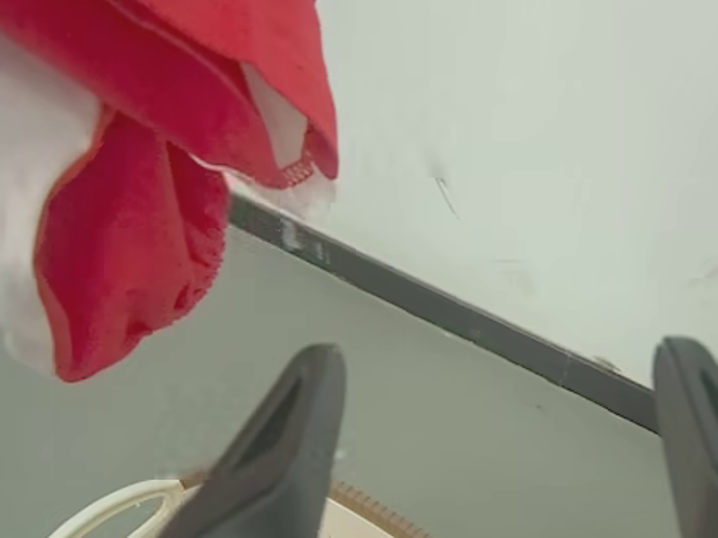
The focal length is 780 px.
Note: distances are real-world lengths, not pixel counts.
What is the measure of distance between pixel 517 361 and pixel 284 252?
32.6 cm

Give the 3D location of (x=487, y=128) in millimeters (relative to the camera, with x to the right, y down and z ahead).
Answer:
(107, -114, 637)

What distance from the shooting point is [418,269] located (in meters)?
0.781

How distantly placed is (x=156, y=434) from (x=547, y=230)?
0.395 m

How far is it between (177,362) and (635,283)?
1.486ft

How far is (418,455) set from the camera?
2.248 ft

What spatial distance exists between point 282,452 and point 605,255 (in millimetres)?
569

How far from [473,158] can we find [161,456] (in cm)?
37.7

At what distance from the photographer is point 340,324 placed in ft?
2.720

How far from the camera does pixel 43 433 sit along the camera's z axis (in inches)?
28.60

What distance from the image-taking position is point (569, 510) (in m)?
0.626

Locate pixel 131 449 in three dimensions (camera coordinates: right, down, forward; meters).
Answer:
(-0.200, 0.162, 0.706)

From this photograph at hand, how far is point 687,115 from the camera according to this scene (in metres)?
0.514

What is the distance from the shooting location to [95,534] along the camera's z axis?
0.464 metres

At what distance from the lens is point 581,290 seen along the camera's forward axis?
649 millimetres

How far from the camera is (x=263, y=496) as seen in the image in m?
0.082

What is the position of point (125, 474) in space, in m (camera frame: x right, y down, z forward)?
(-0.199, 0.178, 0.681)

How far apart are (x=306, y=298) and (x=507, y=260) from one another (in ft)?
0.869
